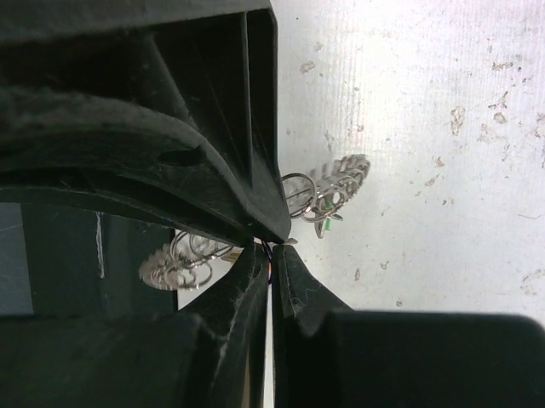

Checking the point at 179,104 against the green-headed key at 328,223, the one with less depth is the point at 179,104.
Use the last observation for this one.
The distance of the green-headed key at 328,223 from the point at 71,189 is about 247 millimeters.
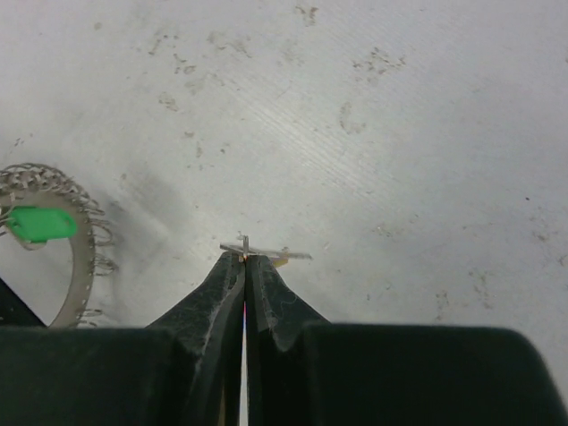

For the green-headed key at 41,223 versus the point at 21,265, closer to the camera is the green-headed key at 41,223.
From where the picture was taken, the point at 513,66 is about 290 millimeters away.
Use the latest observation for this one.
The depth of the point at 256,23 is 315 millimeters.
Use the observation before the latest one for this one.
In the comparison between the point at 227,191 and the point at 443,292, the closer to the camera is the point at 227,191.
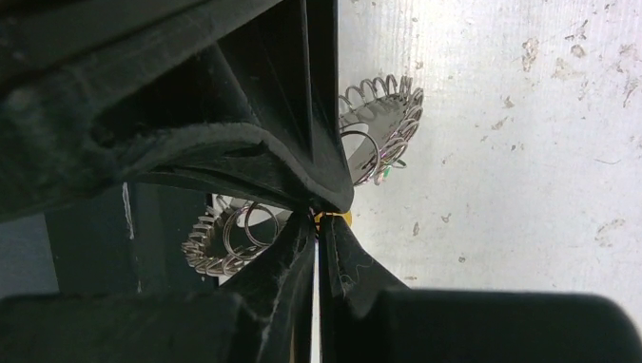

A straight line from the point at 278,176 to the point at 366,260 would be 29 millimeters long.
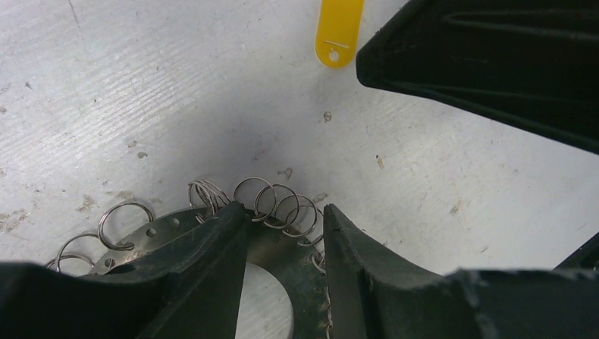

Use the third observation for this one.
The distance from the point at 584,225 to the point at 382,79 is 190 millimeters.
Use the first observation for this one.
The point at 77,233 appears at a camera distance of 323 millimeters.
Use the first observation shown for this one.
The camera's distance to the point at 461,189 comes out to 294 millimeters.
